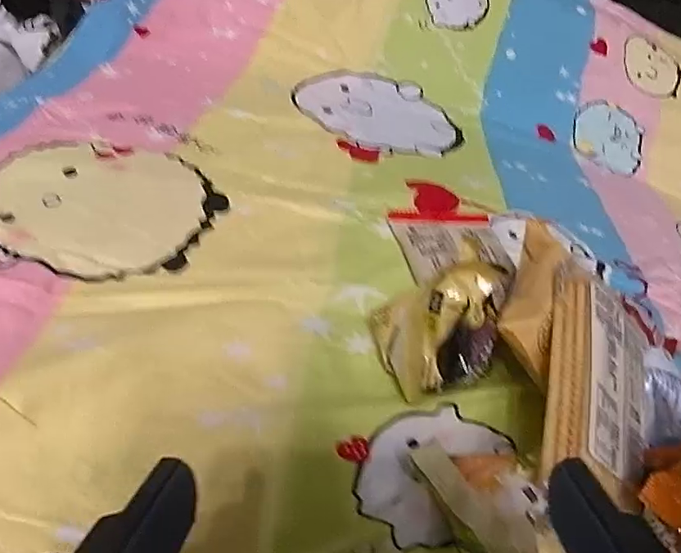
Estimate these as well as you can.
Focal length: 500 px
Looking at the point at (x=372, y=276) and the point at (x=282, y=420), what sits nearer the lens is the point at (x=282, y=420).
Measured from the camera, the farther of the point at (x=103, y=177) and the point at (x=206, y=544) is the point at (x=103, y=177).
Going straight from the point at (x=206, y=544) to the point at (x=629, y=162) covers 601 mm.
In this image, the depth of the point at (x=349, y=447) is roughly 187 mm.
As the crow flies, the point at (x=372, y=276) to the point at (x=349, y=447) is 105 mm.
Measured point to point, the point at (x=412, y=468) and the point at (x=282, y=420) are 54 mm apart.
